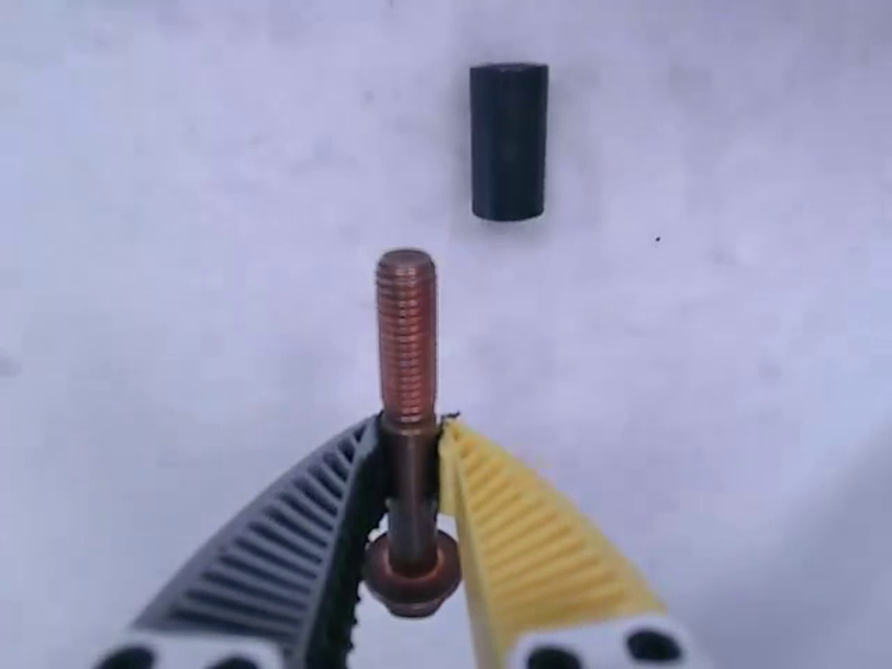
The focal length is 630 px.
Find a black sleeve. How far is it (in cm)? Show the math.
Pixel: (506, 141)
Endpoints: (509, 63), (509, 220)
Apparent size = 220 − 63 = 157 px
Actual size ≈ 3.5 cm
Distance from the camera = focal length × actual size / apparent size = 630 × 3.5 / 157 = 14.0 cm
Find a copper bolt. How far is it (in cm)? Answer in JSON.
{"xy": [406, 349], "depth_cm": 10.5}
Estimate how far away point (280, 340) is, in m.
0.177
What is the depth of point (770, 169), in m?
0.170
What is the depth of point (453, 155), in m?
0.161
